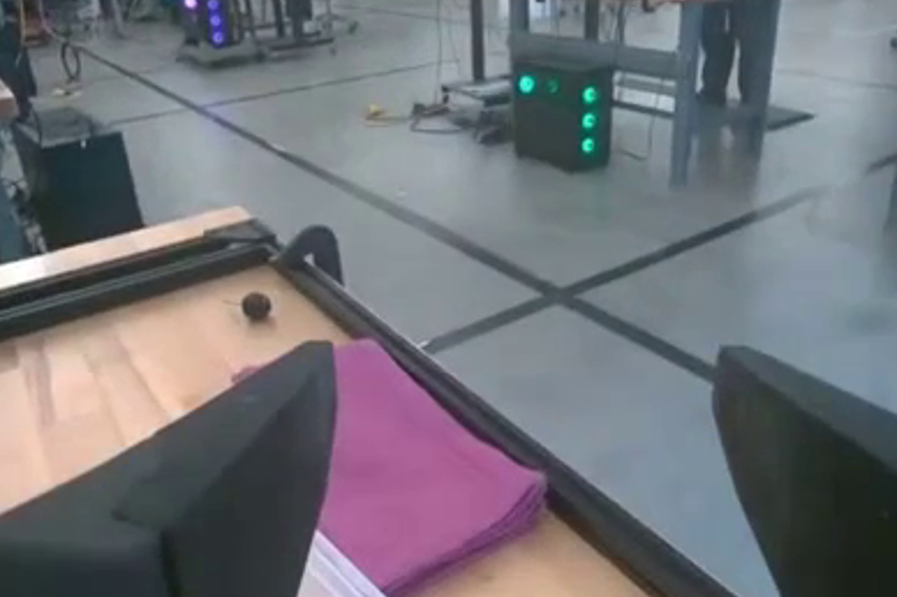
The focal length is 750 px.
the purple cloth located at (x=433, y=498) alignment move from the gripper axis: left 1.0 inches, down 8.9 inches
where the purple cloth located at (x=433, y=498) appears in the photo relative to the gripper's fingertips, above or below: below
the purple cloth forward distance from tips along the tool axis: 10.4 inches
